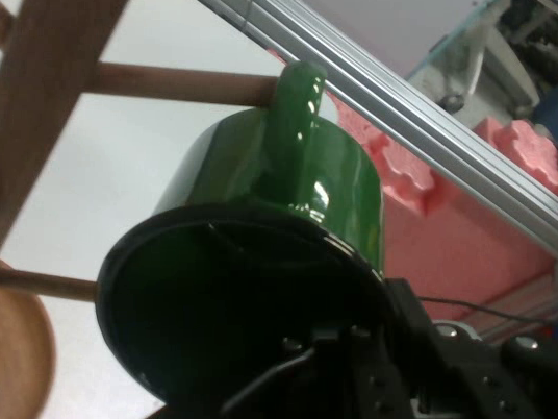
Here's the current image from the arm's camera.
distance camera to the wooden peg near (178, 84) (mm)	168
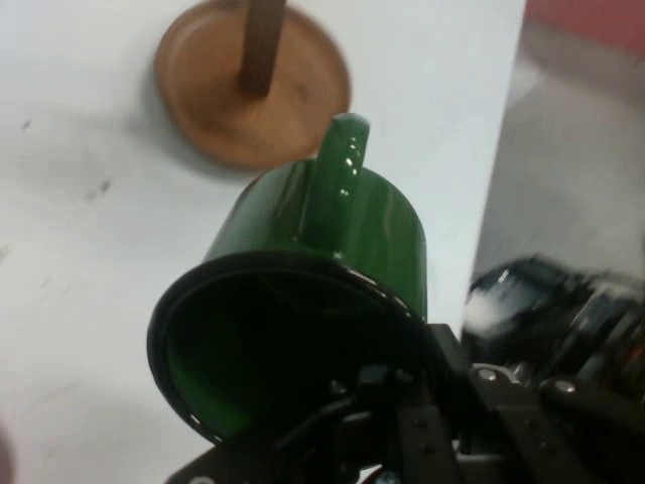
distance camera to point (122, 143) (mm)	450
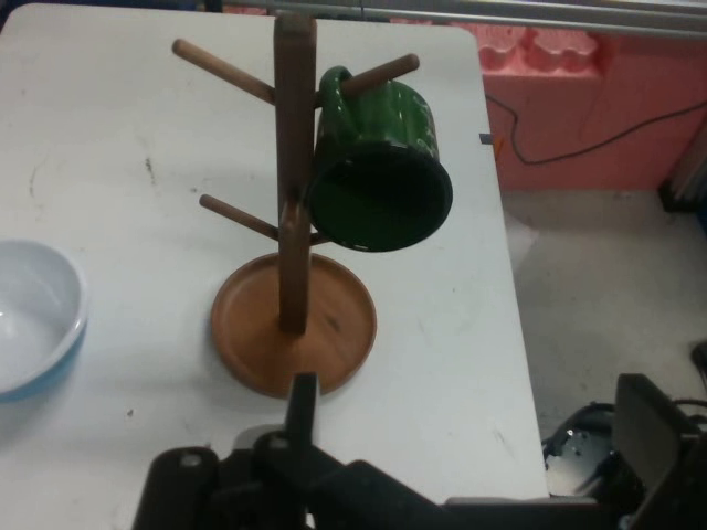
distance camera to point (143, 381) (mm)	574
